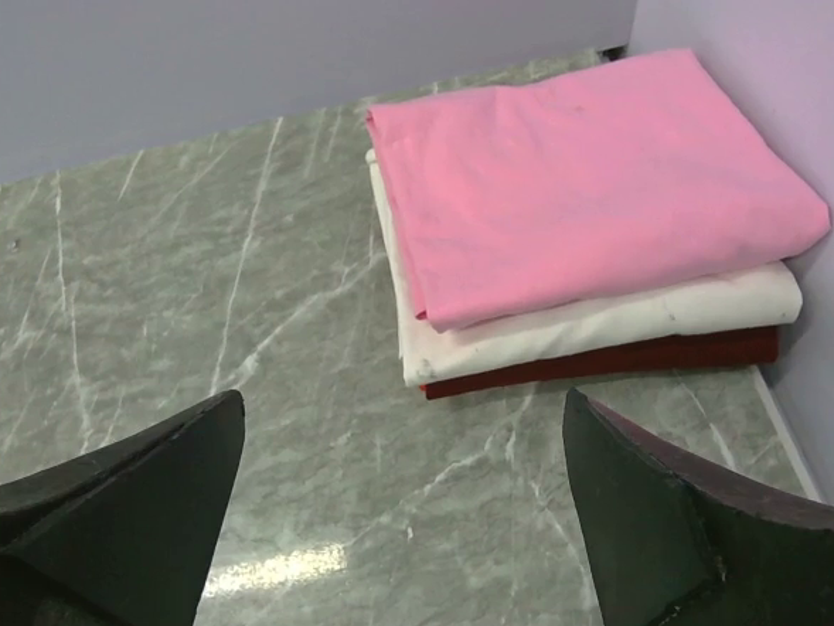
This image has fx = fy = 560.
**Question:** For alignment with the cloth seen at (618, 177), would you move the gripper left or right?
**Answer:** That's right.

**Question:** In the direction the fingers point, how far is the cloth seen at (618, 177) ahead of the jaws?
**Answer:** 9.3 inches more.

